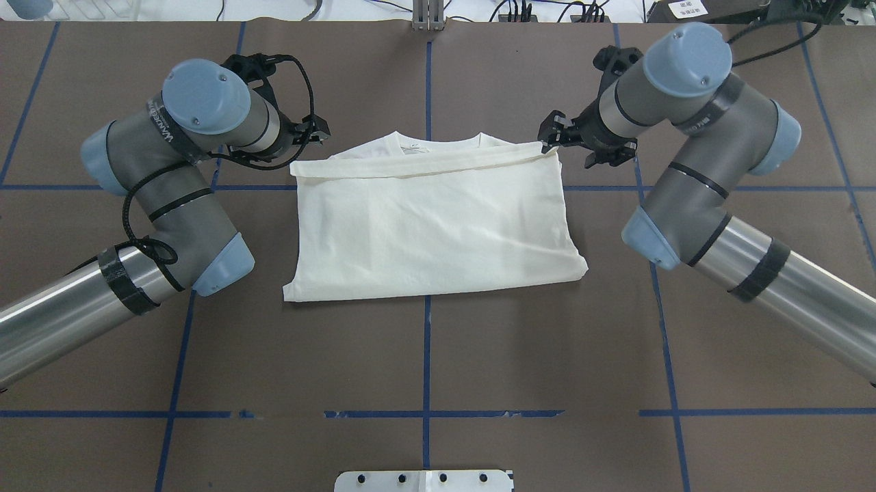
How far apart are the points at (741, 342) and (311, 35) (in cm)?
101.5
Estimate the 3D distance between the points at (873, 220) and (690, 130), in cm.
62.6
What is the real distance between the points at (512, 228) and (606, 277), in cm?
18.4
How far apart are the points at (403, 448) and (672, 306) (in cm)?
50.8
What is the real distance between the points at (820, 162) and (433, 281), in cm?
79.4
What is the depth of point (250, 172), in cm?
90.1
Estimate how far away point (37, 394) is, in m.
0.759
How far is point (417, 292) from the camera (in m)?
0.817
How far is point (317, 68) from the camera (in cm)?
99.0
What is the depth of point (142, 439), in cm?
73.6
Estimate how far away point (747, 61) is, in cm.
100.4
